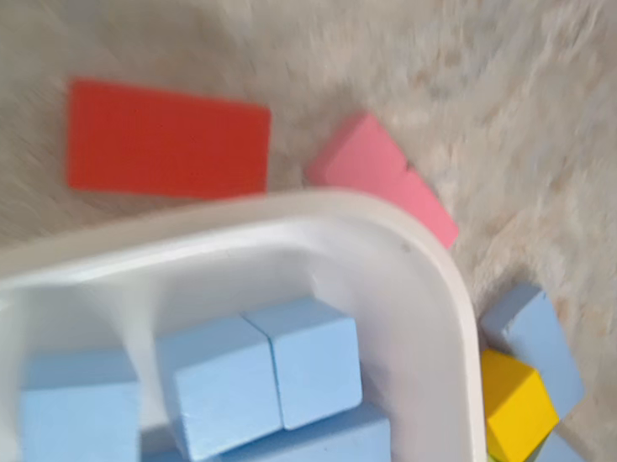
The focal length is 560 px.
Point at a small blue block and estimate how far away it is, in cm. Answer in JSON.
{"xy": [216, 368], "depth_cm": 16.3}
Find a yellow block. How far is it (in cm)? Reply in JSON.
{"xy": [519, 413], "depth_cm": 22.5}
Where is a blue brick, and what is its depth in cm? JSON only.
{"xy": [519, 322], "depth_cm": 23.4}
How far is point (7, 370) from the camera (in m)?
0.164
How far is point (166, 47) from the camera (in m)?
0.173
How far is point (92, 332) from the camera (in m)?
0.173
